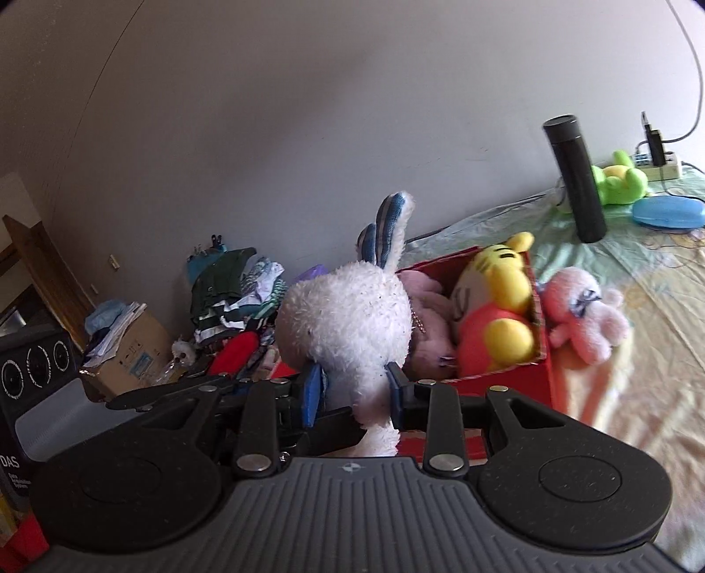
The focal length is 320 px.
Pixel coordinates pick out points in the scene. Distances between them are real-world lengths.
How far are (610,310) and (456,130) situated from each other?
544mm

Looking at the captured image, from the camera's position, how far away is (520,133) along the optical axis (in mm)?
618

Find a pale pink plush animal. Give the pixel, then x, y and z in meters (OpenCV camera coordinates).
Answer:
(582, 317), at (0.255, 0.035, 0.302)

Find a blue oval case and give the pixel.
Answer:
(668, 211)

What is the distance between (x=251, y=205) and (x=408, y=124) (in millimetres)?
541

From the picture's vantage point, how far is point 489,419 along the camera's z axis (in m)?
0.08

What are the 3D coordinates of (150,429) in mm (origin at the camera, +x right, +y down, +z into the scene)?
(-47, 33, 60)

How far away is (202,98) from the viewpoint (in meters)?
0.80

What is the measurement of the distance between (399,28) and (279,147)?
0.45 metres

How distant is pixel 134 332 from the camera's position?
1.11 m

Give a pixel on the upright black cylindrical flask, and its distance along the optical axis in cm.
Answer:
(575, 176), 40.5 cm

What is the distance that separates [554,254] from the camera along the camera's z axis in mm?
481

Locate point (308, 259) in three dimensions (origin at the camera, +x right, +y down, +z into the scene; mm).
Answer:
(-140, -85, 1026)

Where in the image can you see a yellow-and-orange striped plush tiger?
[498,308]

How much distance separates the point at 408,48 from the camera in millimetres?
585

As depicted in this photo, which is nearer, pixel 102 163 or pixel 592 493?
pixel 592 493

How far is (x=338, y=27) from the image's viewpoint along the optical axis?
59.3cm

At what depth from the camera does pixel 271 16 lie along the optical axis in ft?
1.98

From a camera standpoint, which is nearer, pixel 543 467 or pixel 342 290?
pixel 543 467

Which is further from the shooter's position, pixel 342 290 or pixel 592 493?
pixel 342 290

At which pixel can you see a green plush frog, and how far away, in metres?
[621, 176], 0.426 metres

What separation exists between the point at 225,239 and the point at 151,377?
0.62 meters
